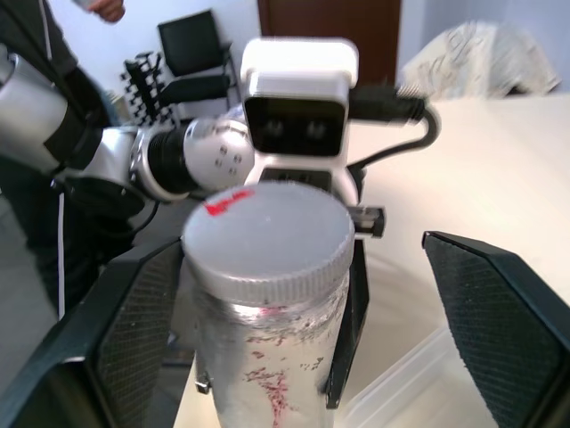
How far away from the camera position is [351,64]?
0.462 ft

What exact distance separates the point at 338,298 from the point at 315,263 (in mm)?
18

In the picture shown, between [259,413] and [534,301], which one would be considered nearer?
[534,301]

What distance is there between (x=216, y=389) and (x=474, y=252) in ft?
0.28

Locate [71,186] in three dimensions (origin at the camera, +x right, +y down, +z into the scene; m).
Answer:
(-0.182, -0.024, 0.304)

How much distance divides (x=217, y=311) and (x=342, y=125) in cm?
9.9

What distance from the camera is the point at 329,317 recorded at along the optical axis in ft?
0.31

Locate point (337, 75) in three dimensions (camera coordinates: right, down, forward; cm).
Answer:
(2.1, -5.5, 14.0)

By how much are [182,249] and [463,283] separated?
72mm

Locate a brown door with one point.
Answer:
(329, 19)

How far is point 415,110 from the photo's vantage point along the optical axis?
6.40 inches

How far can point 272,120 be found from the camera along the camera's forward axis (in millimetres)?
156

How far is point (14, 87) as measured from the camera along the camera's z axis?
0.25 meters

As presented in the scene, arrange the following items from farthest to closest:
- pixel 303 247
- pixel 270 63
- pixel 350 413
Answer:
pixel 350 413
pixel 270 63
pixel 303 247

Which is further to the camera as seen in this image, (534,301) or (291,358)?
(291,358)

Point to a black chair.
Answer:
[191, 49]

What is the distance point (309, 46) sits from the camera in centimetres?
14.1

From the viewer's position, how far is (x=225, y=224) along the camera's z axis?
100 mm

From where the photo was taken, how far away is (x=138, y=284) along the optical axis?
70mm
